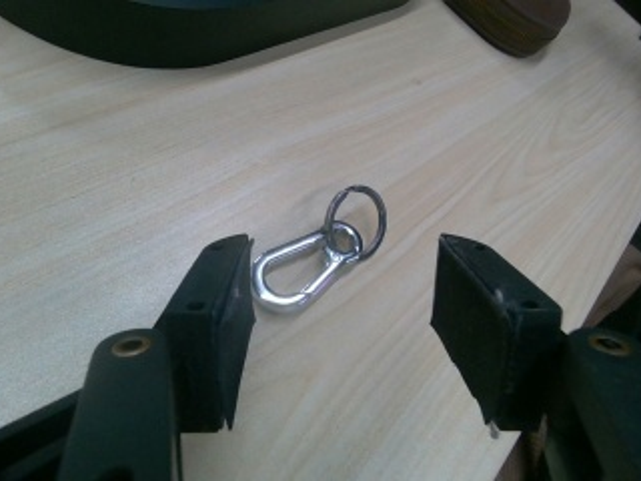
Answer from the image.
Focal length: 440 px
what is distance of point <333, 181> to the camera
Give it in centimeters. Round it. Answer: 19
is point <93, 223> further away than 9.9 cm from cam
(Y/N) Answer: Y
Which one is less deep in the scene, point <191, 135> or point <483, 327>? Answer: point <483, 327>
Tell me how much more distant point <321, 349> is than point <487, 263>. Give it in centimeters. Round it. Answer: 6
